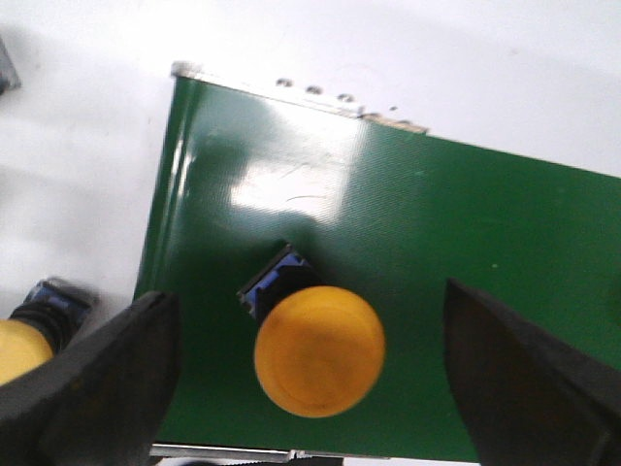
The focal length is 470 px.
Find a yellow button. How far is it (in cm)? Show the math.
Location: (320, 347)
Opposite edges: (254, 351), (384, 351)
Span in the image = 384 - 254 = 130 px
Actual span ≈ 3.9 cm
Depth = focal length · actual span / span in the image = 470 · 3.9 / 130 = 14.1 cm
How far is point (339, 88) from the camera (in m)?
0.27
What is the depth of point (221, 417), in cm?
20.5
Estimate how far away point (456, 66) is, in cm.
28.1
